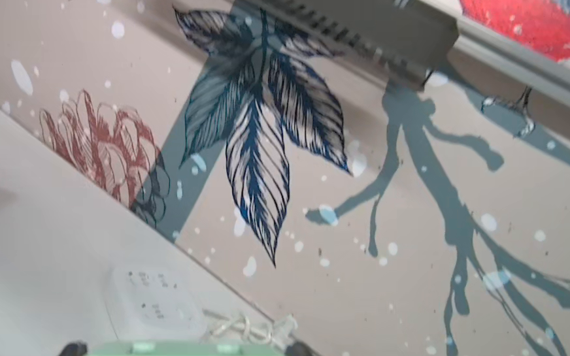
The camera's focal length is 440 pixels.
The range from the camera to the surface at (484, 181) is 61 cm.
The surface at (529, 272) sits 62 cm from the camera.
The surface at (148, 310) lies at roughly 44 cm from the camera.
